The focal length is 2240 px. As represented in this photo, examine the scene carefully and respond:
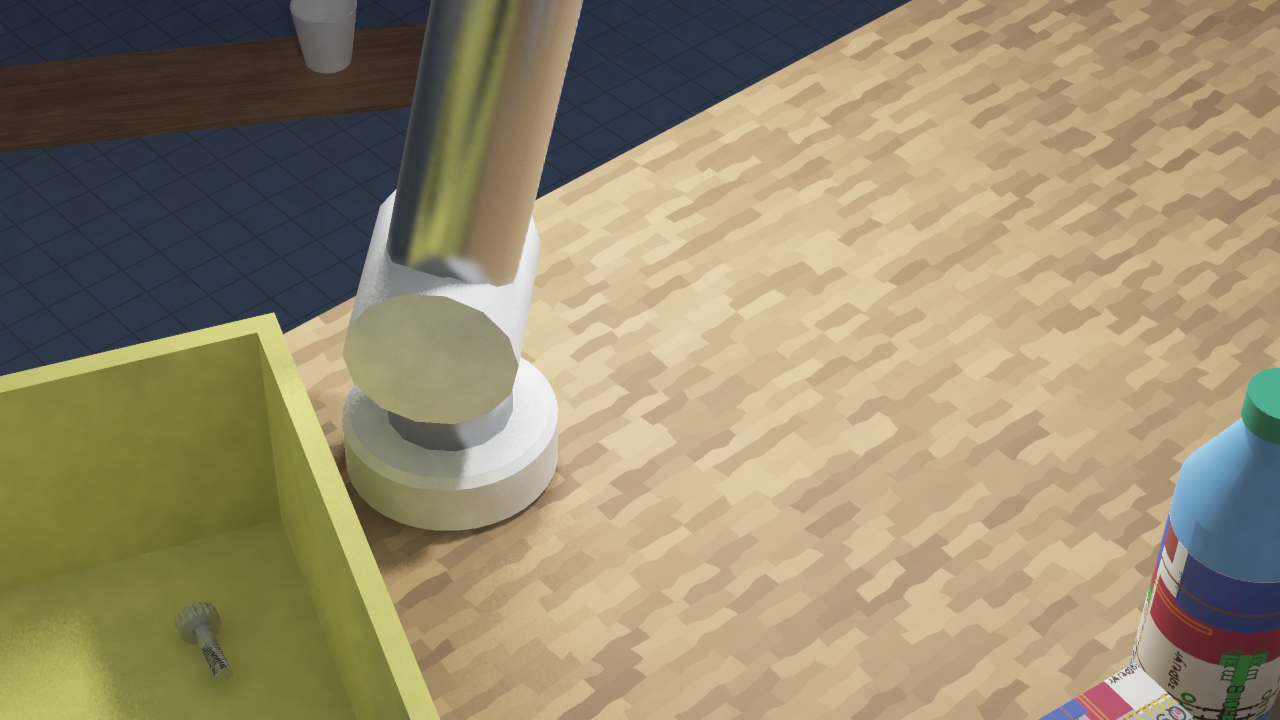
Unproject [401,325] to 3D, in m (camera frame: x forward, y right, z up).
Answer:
(0.971, -0.103, 0.015)

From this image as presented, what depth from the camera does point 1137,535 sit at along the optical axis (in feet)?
3.466

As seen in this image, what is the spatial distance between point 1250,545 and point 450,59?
14.54 inches

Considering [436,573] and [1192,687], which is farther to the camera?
[436,573]

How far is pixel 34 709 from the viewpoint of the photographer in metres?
0.964

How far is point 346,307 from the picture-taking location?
116.4cm

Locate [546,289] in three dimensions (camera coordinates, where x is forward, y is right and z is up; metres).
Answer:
(1.177, -0.049, 0.037)

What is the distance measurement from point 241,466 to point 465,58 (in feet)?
0.781

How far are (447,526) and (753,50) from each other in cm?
193.2

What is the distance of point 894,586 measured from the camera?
1030mm

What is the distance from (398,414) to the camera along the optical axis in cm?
100.8

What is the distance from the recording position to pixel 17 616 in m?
1.002

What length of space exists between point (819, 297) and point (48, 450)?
41.3 centimetres

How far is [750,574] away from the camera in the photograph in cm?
103.3

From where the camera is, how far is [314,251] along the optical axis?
8.486ft

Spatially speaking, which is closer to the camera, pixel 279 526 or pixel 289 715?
pixel 289 715

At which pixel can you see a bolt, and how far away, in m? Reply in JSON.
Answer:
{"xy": [202, 633], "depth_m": 0.979}
